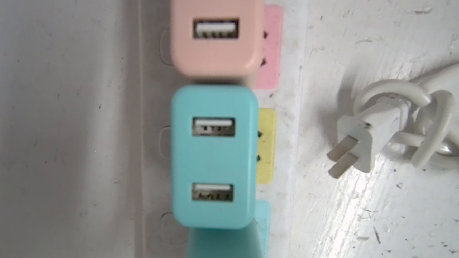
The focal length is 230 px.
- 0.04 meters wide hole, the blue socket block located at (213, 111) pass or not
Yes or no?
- yes
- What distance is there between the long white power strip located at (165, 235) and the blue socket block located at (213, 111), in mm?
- about 80 millimeters
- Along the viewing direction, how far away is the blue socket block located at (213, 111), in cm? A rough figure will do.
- about 7 centimeters
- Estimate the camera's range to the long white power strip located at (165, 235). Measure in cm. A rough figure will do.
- about 12 centimeters
